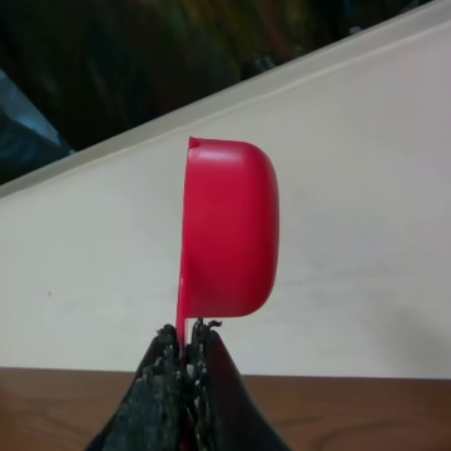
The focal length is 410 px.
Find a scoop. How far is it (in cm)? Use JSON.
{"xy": [229, 221], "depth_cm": 9.5}
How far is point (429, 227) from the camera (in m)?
0.40
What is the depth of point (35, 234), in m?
0.70
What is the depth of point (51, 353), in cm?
82.3
